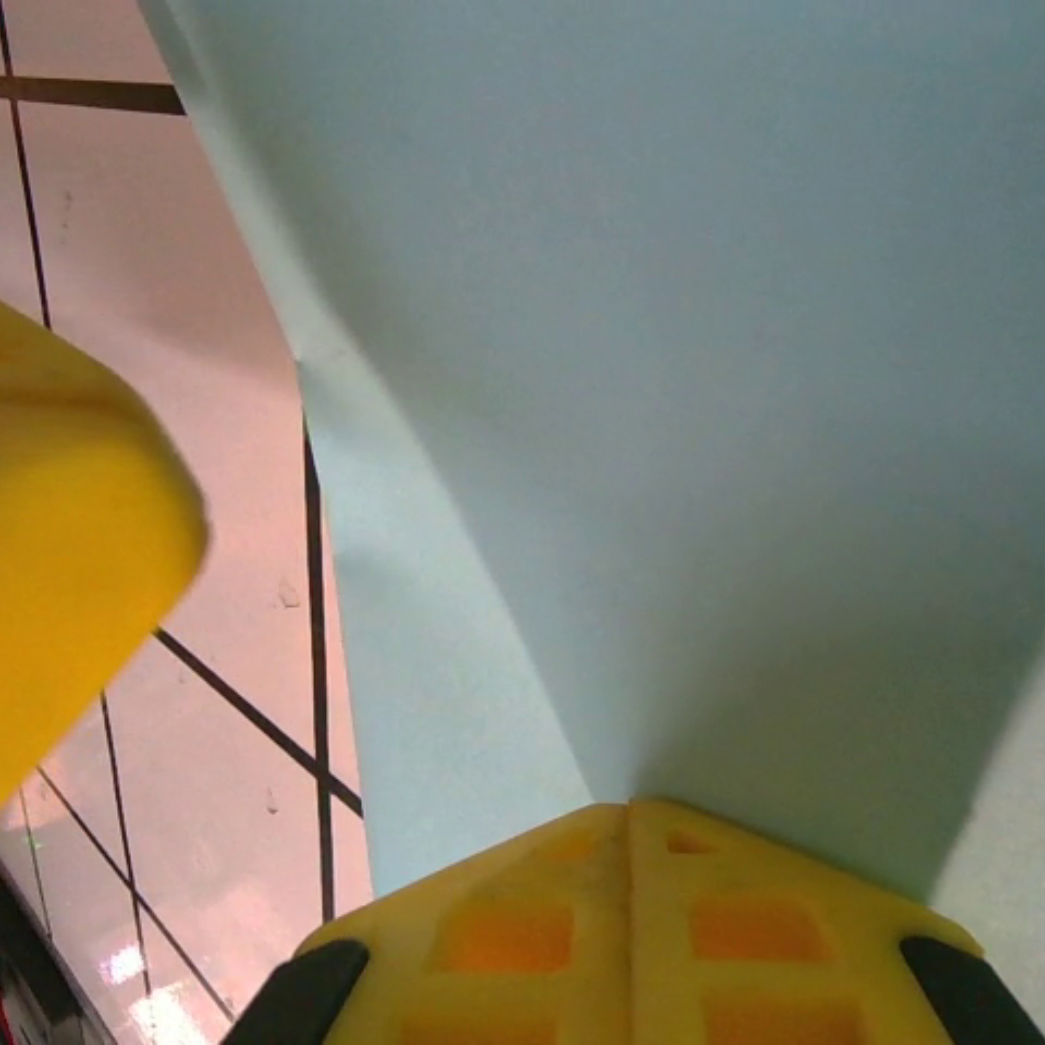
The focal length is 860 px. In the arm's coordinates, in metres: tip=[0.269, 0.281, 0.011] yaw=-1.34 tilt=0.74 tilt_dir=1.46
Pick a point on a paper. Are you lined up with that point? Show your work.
Paper: pixel (741, 327)
Where the gripper would land if it went straight down: (640, 840)
Offset right in the image ≈ 0.014 m
Offset up in the image ≈ 0.054 m
Image right, in the arm's axes = (cos(yaw), sin(yaw)) = (cos(-1.34), sin(-1.34)) = (0.229, -0.973)
Image up, in the arm's axes = (-sin(yaw), cos(yaw)) = (0.973, 0.229)
Move = offset right · image right + offset up · image up = 0.014 · (0.229, -0.973) + 0.054 · (0.973, 0.229) = (0.056, -0.001) m
New position = tip + move = (0.269, 0.281) + (0.056, -0.001) = (0.325, 0.280) m
Distance to move = √(0.056² + (-0.001)²) = 0.056 m
Lined up (within 0.02 m)? 0.056 ≥ 0.02, so no
